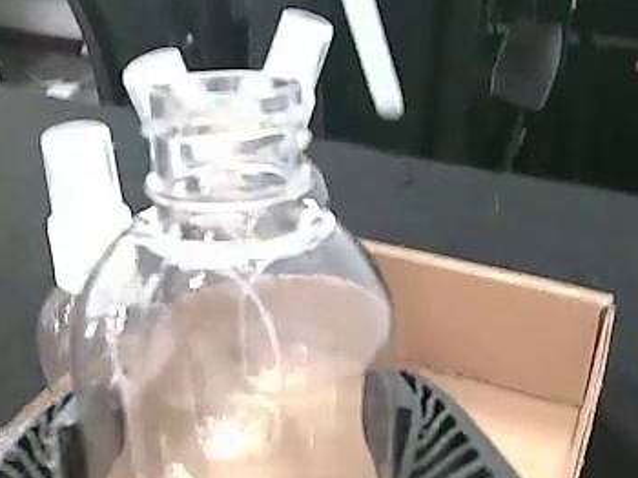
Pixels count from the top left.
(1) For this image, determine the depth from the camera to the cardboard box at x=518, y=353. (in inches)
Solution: 13.8 in.
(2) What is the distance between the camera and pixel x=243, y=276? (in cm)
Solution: 10.8 cm.
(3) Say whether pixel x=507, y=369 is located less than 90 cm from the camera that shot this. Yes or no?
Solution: Yes.
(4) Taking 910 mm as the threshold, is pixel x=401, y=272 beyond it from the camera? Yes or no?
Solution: No.
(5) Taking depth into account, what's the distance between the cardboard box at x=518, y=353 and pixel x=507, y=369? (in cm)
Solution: 1.1 cm.
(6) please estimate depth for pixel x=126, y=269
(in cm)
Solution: 11.1 cm.
